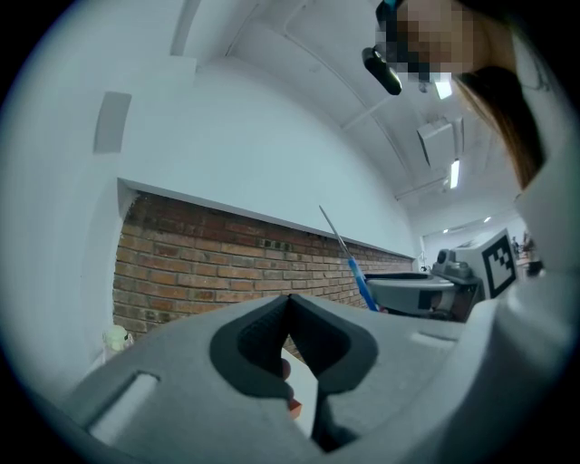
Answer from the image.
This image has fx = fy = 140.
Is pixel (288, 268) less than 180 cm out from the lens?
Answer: Yes
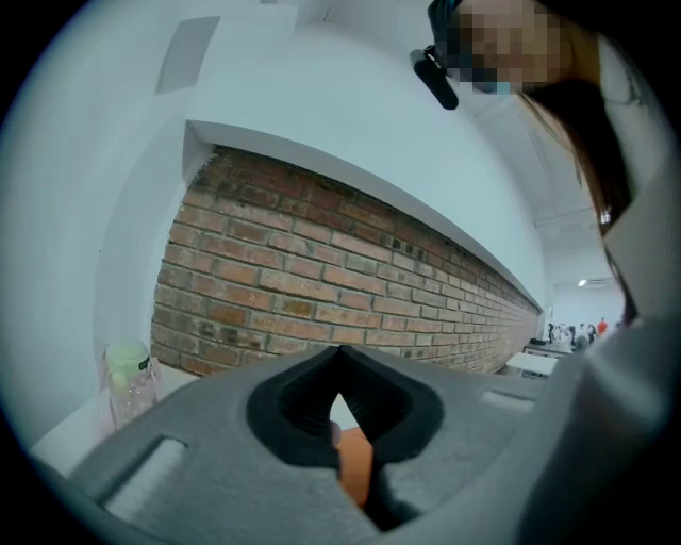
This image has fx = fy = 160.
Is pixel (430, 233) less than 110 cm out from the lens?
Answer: Yes
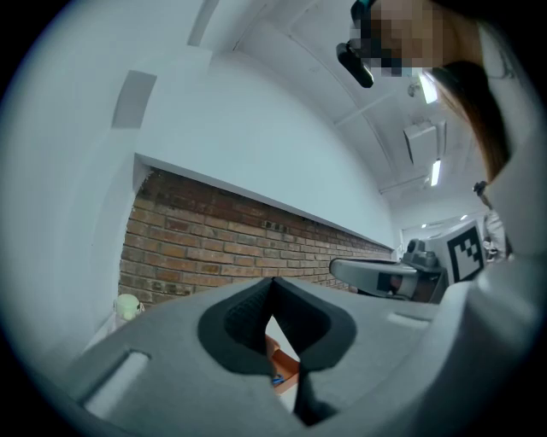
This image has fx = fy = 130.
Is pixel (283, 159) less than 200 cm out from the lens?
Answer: Yes
